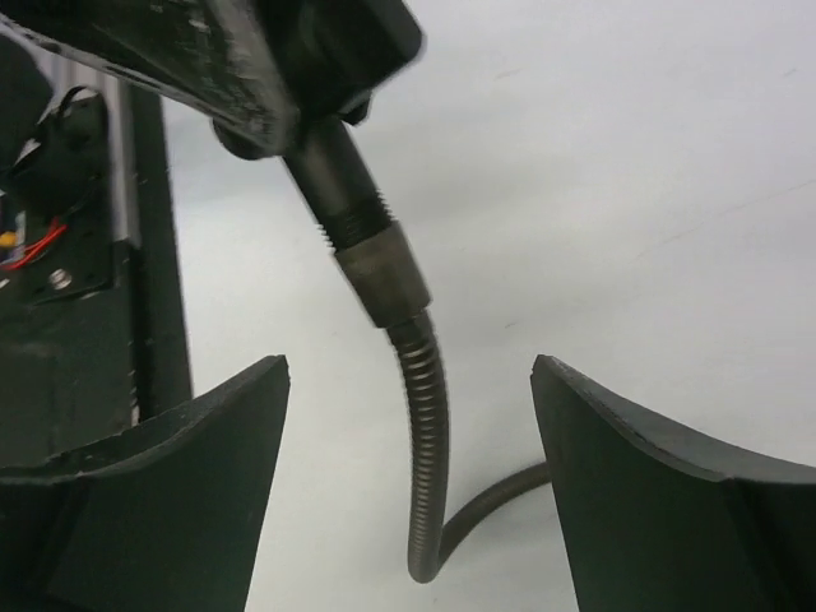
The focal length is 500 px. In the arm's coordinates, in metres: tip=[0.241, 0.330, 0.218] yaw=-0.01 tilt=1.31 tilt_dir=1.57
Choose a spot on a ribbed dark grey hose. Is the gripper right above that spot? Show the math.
Ribbed dark grey hose: pixel (427, 448)
Going straight down, the gripper lands at: (411, 373)
Error right in the image ≈ 0.004 m
Error up in the image ≈ -0.019 m
Image right, in the arm's axes = (cos(yaw), sin(yaw)) = (cos(-0.01), sin(-0.01)) = (1.000, -0.010)
Image up, in the arm's axes = (-sin(yaw), cos(yaw)) = (0.010, 1.000)
Move = error right · image right + error up · image up = 0.004 · (1.000, -0.010) + (-0.019) · (0.010, 1.000) = (0.004, -0.019) m
Goal = tip + move = (0.241, 0.330) + (0.004, -0.019) = (0.245, 0.311) m
Length of the move = √(0.004² + (-0.019)²) = 0.019 m
Lined up (within 0.02 m)? 0.019 < 0.02, so yes
